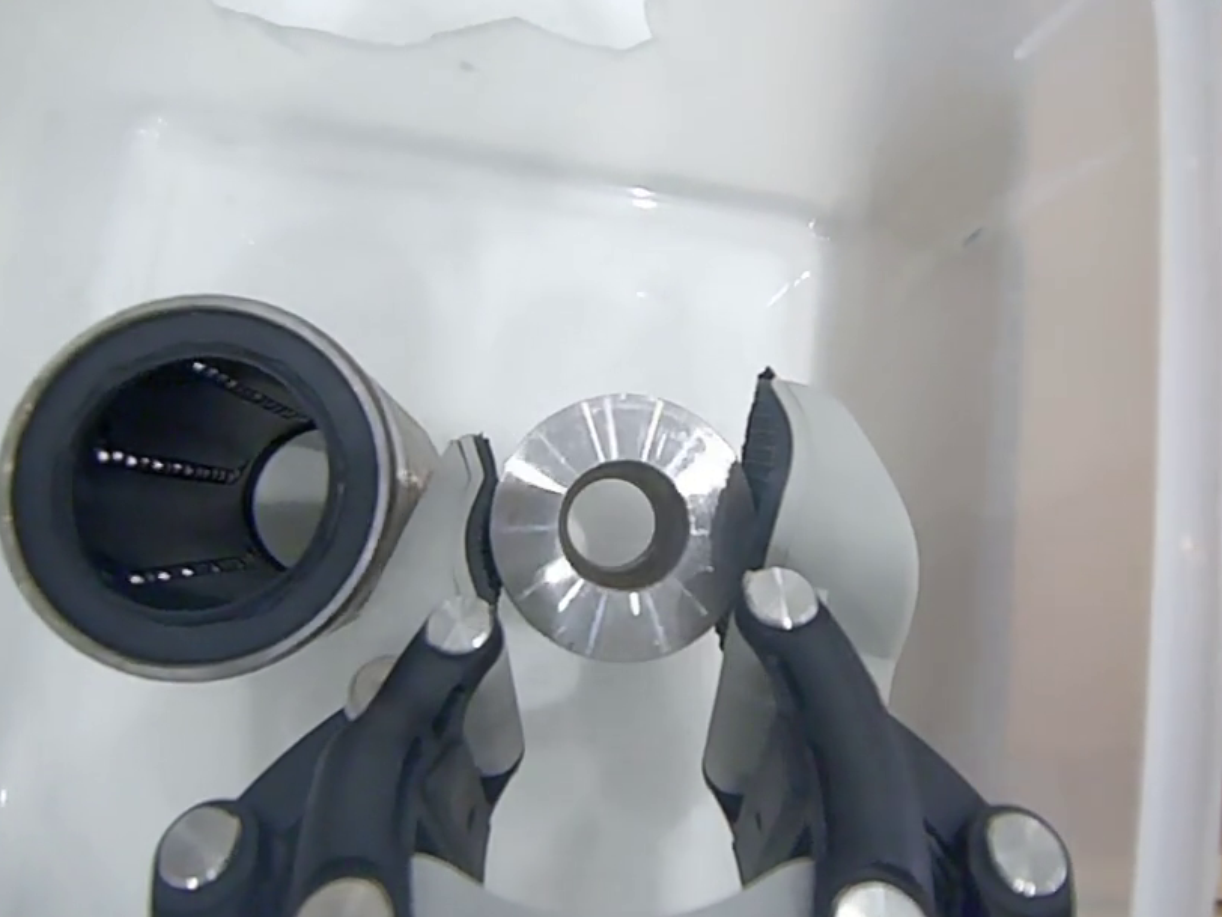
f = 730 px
Q: In the real world, how wide is the large bearing at (196, 490)?
A. 11 centimetres
B. 5 centimetres
A: B
